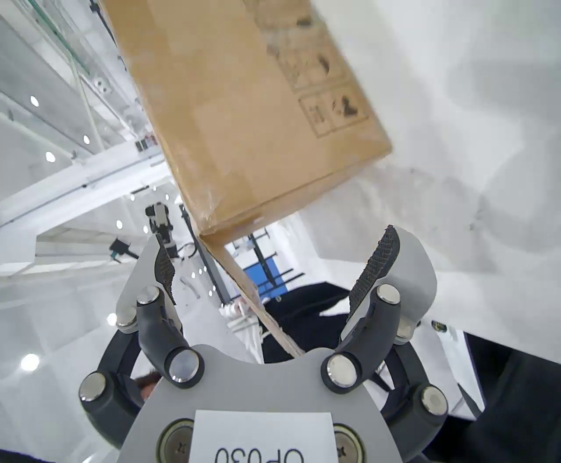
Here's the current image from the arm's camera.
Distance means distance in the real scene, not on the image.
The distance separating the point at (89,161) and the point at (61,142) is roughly 0.91 m.
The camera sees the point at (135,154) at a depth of 3.26 m.
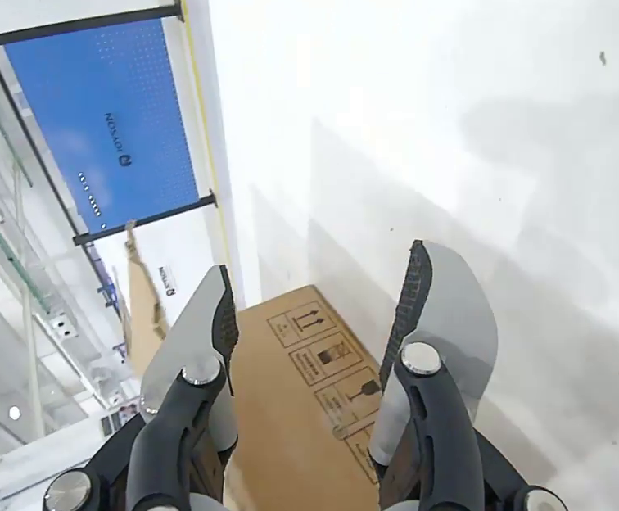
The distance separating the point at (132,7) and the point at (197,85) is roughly 0.57 m.
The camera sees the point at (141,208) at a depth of 3.05 m.
